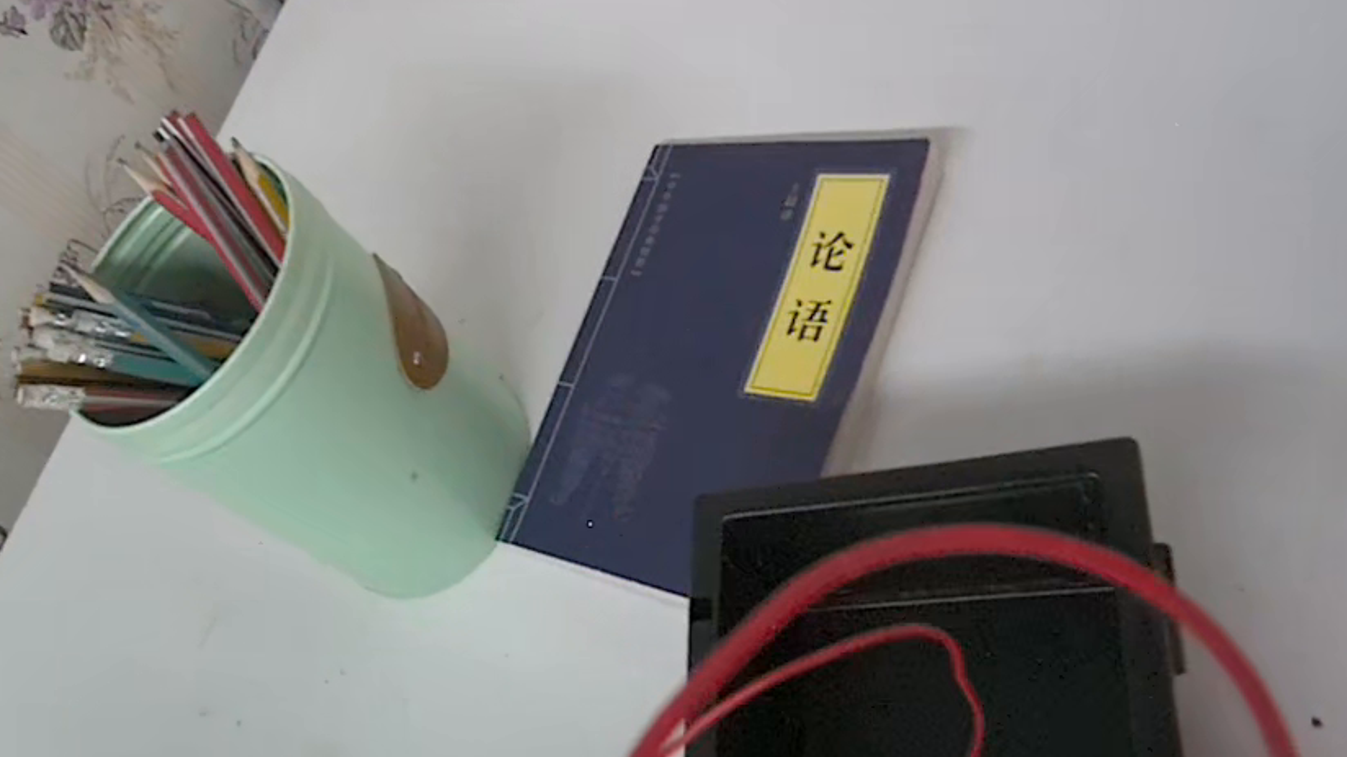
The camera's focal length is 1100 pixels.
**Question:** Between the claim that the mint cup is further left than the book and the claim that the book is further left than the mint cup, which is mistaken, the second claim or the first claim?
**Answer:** the second claim

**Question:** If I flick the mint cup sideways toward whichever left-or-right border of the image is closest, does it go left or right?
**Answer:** left

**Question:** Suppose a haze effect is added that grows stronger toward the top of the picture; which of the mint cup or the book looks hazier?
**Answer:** the book

